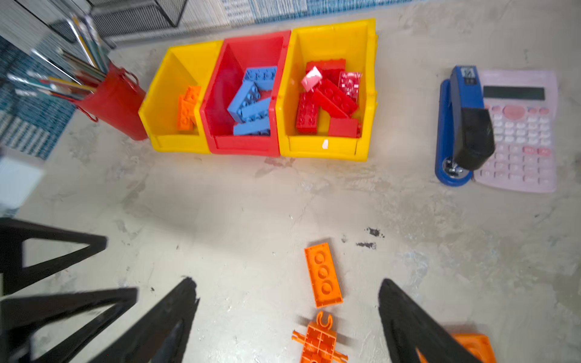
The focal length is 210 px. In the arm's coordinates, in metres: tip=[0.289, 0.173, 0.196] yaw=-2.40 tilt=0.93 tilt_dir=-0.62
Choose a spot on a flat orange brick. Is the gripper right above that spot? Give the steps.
Flat orange brick: pixel (323, 275)
Going straight down, the gripper lands at: (323, 285)
Gap right in the picture: about 0.001 m
Gap up in the picture: about 0.011 m
Picture right, in the arm's axes = (cos(yaw), sin(yaw)) = (cos(-2.40), sin(-2.40)) = (-0.737, -0.675)
Picture up, in the arm's axes = (-sin(yaw), cos(yaw)) = (0.675, -0.737)
Move = gap right * picture right + gap up * picture up = 0.001 * (-0.737, -0.675) + 0.011 * (0.675, -0.737) = (0.007, -0.009) m
New position = tip + move = (0.289, 0.173) + (0.007, -0.009) = (0.296, 0.164) m
Distance to move = sqrt(0.007^2 + (-0.009)^2) = 0.011 m
Lined up (within 0.02 m)? 0.011 < 0.02, so yes
